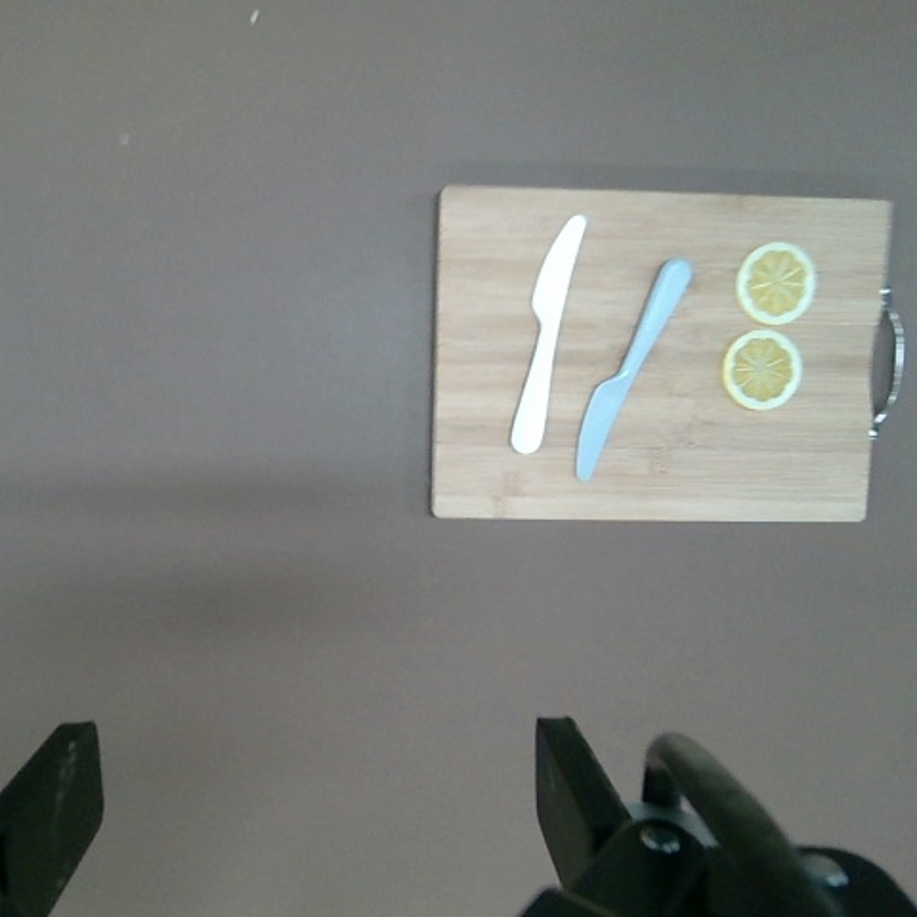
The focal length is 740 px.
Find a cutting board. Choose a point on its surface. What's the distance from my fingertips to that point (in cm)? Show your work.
Where the fingertips would meet: at (317, 730), depth ≈ 16.4 cm
Cutting board: at (690, 453), depth ≈ 55.0 cm
Ahead = object depth - fingertip depth = 55.0 - 16.4 = 38.6 cm
Right of the fingertips ≈ 25.3 cm
Down from the fingertips ≈ -6.6 cm
Straight-line distance = √(ahead² + right² + down²) = √(38.6² + 25.3² + (-6.6)²) = 46.6 cm
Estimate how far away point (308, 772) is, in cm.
57.1
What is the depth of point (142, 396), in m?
0.544
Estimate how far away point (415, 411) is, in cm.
55.1
